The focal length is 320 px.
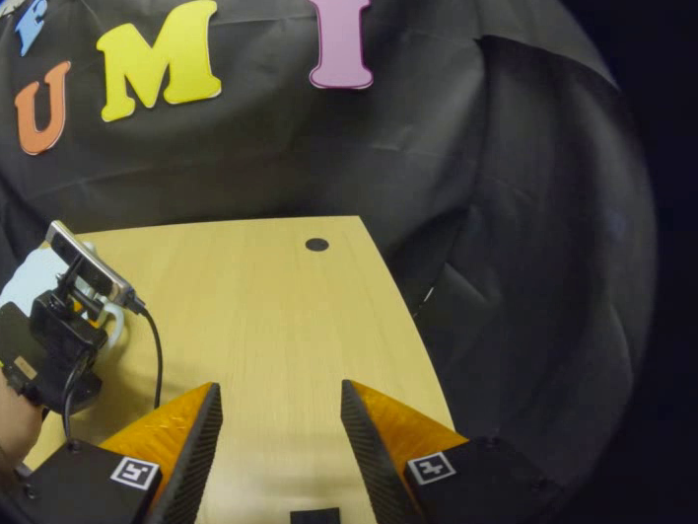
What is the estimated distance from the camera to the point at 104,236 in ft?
2.269

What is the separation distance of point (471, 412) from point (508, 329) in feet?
1.447

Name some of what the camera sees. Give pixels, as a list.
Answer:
- suitcase [28,286]

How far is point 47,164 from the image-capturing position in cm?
56.1

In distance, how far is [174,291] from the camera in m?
0.545

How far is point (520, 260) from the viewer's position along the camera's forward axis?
0.822 m

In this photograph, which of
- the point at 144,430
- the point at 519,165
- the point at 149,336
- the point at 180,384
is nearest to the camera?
the point at 144,430

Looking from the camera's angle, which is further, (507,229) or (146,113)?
(507,229)

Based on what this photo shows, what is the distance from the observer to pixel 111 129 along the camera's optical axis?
0.559 m

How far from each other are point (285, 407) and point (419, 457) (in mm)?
355

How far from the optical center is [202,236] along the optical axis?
0.726 metres

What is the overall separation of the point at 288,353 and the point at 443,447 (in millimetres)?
409

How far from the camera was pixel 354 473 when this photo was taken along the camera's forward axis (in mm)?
307

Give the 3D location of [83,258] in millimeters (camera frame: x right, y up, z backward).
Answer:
(-226, 4, -196)

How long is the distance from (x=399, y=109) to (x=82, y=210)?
3.245 ft

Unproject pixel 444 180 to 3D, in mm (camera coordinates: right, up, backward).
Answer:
(294, 270, -874)

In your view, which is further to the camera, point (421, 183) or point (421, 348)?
point (421, 183)

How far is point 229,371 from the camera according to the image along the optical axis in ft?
1.369
